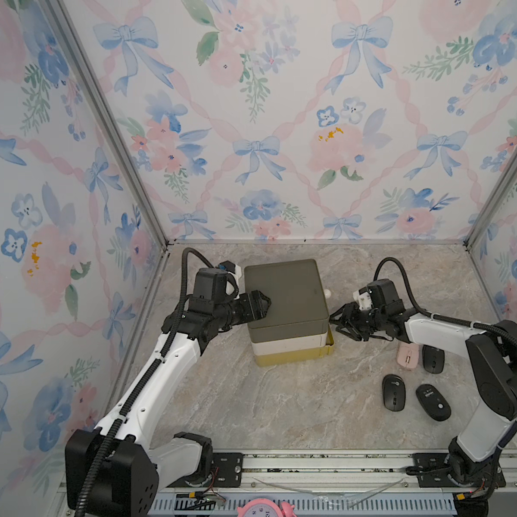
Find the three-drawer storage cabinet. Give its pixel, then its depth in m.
(295, 325), 0.773 m
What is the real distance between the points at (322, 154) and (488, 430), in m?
0.82
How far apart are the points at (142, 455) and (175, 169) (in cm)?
87.9
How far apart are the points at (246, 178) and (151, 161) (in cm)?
29.5
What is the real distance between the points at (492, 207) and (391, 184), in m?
0.36
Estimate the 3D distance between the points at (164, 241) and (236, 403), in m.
0.71
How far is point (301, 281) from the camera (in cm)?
84.8
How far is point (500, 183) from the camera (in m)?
1.05
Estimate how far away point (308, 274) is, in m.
0.86
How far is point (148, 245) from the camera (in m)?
1.19
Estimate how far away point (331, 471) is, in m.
0.77
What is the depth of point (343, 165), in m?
1.03
